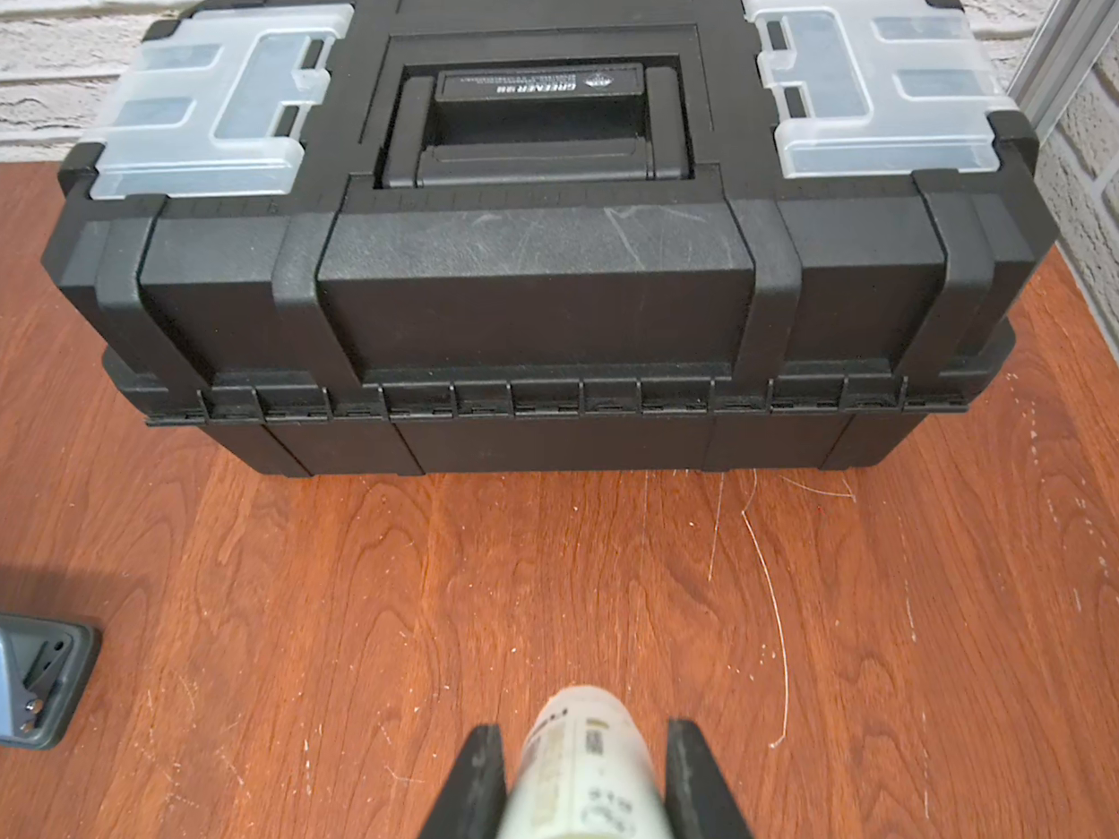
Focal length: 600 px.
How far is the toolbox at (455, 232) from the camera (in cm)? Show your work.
Physical size ≈ 38.3 cm
Endpoints: (47, 249), (1046, 208)
Size in the image = √((1046 - 47)² + (249 - 208)²) = 1000 px
Depth = focal length · physical size / size in the image = 600 · 38.3 / 1000 = 23.0 cm
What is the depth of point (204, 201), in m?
0.233
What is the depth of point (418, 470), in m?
0.360
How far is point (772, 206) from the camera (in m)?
0.221
